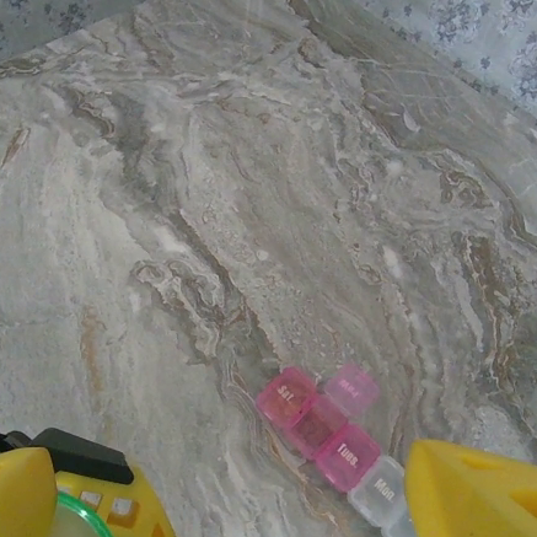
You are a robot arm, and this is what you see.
Which side, right or left, should the arm veer to deliberately nudge the green cap at column 85, row 531?
(A) left (B) right
Answer: A
If this photo were printed and then turned round through a half circle, which side would the green cap at column 85, row 531 be on, left or right?
(A) right (B) left
Answer: A
